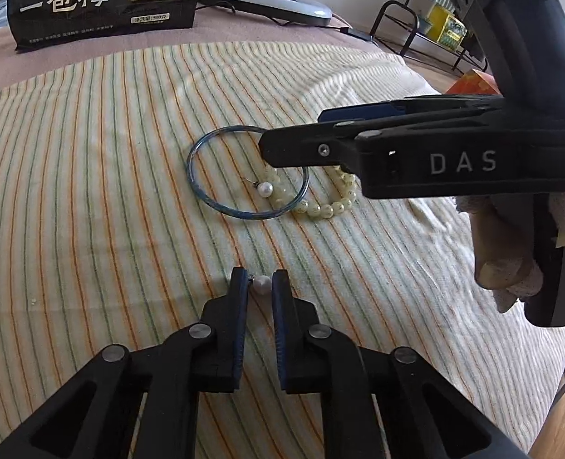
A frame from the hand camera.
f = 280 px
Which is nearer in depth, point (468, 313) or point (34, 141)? point (34, 141)
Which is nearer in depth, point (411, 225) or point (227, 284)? point (227, 284)
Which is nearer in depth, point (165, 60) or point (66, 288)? point (66, 288)
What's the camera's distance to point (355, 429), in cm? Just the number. 4.8
